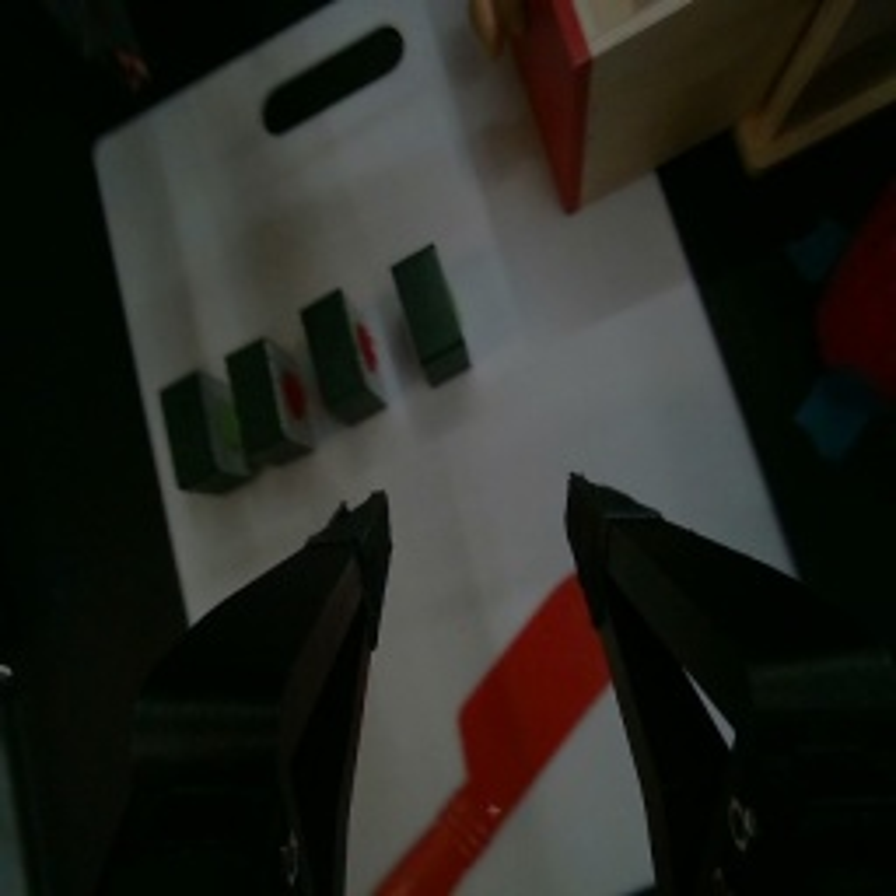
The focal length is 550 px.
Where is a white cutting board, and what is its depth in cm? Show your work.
Pixel: (593, 351)
Edge pixels: (177, 549), (682, 255)
Size in pixels = √((682 − 177)² + (549 − 255)²) = 584 px
Physical size ≈ 27.2 cm
Distance from the camera = focal length × physical size ÷ size in pixels = 550 × 27.2 ÷ 584 = 25.6 cm
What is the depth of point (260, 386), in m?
0.244
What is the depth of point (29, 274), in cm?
30.7
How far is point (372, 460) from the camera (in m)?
0.268
